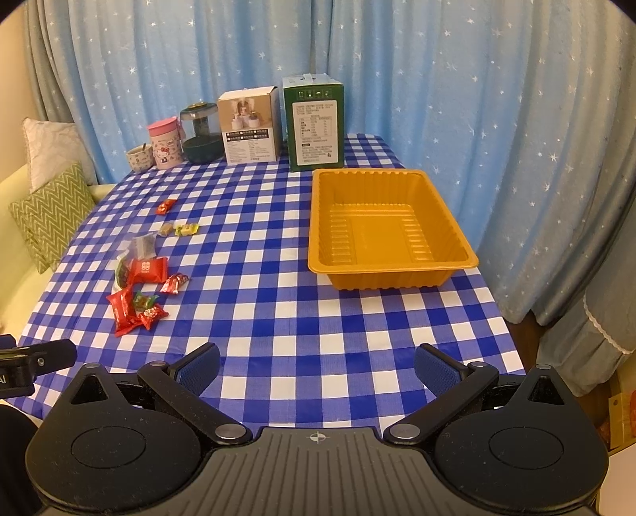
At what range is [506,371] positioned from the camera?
0.290 meters

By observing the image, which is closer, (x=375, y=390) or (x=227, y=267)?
(x=375, y=390)

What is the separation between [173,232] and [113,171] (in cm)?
108.7

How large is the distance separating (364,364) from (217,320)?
193 mm

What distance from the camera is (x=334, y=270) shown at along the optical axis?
0.339m

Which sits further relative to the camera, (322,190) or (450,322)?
(322,190)

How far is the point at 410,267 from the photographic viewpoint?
0.338 metres

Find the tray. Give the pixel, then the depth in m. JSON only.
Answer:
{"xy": [318, 222], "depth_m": 0.406}

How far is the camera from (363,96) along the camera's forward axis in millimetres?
775

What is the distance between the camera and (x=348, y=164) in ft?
2.218

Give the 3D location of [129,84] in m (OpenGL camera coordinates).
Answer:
(-0.749, 0.758, -0.827)

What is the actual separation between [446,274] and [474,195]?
782 millimetres

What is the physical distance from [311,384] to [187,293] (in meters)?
0.225

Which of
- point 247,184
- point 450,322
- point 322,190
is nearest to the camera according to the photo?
point 450,322

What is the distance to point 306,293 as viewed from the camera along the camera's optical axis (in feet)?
1.307

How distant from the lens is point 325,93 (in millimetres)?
532

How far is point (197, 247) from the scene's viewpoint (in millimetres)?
476

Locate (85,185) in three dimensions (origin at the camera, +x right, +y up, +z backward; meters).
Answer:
(-1.094, 0.422, -1.045)
